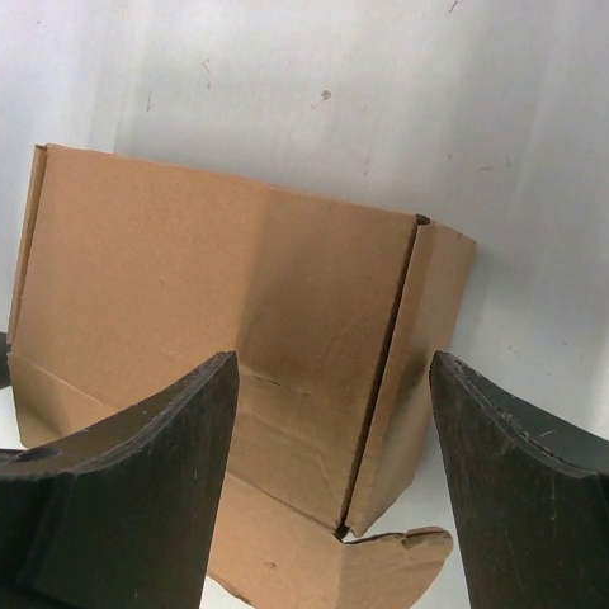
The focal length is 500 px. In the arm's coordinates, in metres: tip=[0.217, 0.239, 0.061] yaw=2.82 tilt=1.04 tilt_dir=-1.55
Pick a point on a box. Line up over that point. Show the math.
Box: pixel (204, 292)
Spot straight below the gripper: (333, 364)
Error right in the image ≈ -0.046 m
Error up in the image ≈ 0.024 m
Image right, in the arm's axes = (cos(yaw), sin(yaw)) = (cos(2.82), sin(2.82)) = (-0.949, 0.316)
Image up, in the arm's axes = (-sin(yaw), cos(yaw)) = (-0.316, -0.949)
Move = error right · image right + error up · image up = -0.046 · (-0.949, 0.316) + 0.024 · (-0.316, -0.949) = (0.036, -0.037) m
New position = tip + move = (0.217, 0.239) + (0.036, -0.037) = (0.253, 0.202) m
Length of the move = √(0.036² + (-0.037)²) = 0.052 m
Lined up before moving (within 0.02 m)? 0.052 ≥ 0.02, so no
